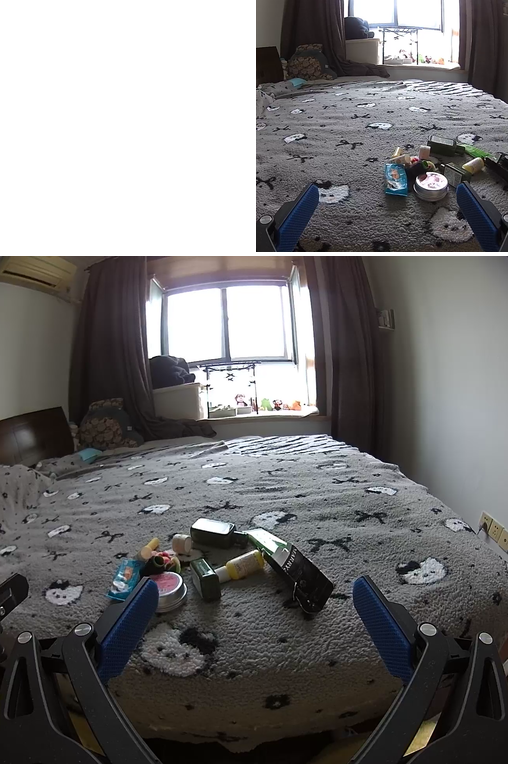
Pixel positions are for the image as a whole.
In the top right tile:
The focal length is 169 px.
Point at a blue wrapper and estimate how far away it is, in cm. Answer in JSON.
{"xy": [396, 179], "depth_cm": 33.4}
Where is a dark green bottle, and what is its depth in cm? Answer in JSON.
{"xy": [443, 146], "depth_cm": 42.9}
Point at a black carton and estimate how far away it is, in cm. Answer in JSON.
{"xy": [507, 173], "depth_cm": 29.6}
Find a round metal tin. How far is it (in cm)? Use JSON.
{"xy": [431, 185], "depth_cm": 29.8}
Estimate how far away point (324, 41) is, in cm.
151.2
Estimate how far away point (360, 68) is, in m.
1.681
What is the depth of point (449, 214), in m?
0.262
